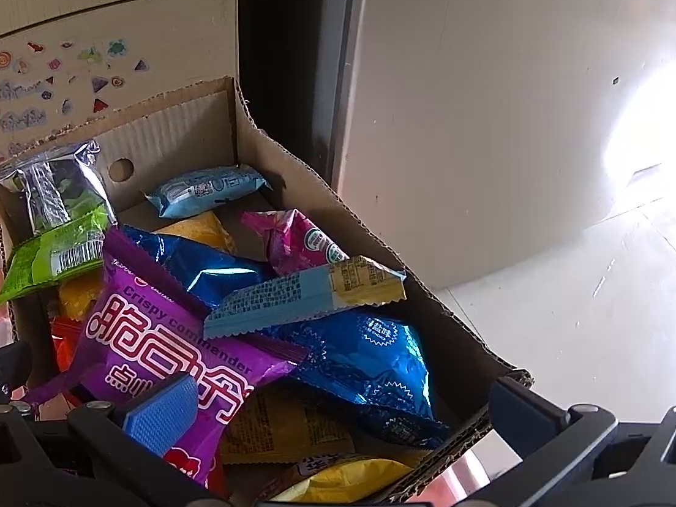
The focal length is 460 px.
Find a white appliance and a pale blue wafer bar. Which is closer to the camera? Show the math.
White appliance: pixel (479, 100), depth ~ 38.9 cm
Pale blue wafer bar: pixel (308, 299), depth ~ 15.4 cm
Comparison: 15.4 < 38.9
Answer: pale blue wafer bar
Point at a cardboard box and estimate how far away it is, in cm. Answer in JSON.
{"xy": [173, 106], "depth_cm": 29.2}
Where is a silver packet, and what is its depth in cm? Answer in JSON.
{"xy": [57, 185], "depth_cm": 24.0}
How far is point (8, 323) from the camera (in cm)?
25.7
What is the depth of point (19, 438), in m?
0.064
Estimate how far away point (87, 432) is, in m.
0.073
